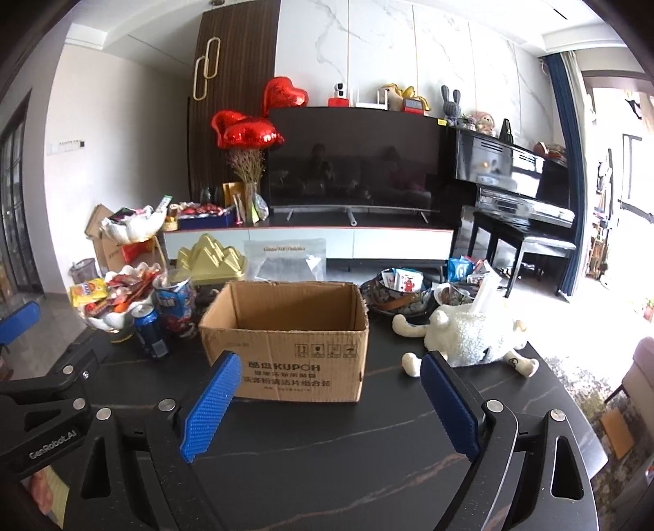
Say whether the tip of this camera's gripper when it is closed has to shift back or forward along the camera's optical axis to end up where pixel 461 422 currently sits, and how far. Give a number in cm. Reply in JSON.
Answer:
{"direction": "back", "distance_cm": 5.8}

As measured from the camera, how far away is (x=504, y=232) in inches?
59.02

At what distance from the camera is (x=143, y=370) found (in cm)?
39.6

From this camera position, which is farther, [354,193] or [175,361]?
[354,193]

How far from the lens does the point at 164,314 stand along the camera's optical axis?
1.519 ft

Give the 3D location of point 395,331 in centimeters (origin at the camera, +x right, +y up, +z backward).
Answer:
(14.6, -11.3, -54.7)

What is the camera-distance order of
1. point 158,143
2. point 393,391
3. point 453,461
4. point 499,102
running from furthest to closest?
1. point 158,143
2. point 499,102
3. point 393,391
4. point 453,461

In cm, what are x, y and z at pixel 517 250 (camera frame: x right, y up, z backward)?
(127.3, 20.8, -137.3)

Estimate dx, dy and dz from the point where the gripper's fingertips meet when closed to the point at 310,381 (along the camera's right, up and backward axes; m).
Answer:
(-0.032, -0.110, -0.219)

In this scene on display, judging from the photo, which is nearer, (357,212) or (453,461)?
(453,461)

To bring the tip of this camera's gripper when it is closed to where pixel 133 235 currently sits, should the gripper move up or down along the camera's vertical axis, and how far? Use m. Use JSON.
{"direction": "up", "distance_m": 0.147}

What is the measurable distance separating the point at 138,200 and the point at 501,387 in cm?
332.4

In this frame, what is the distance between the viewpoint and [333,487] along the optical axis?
25.0 centimetres

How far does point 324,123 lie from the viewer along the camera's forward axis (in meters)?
1.429

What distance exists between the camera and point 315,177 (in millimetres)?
1614

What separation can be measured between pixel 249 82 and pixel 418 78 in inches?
49.22

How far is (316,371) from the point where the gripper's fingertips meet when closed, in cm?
22.9

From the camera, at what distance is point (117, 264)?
5.772 feet

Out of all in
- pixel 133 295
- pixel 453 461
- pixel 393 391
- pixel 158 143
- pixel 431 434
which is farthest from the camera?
pixel 158 143

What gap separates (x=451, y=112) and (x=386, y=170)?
2.381 feet

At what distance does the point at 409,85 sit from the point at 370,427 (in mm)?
2043

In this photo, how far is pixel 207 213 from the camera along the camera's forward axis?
1.438 m

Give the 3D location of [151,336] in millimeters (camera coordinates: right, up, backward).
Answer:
(-364, -111, -406)

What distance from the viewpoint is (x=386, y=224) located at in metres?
1.555

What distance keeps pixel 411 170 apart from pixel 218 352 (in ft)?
5.629

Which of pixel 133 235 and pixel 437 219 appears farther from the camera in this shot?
pixel 437 219

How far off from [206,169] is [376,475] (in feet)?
6.578
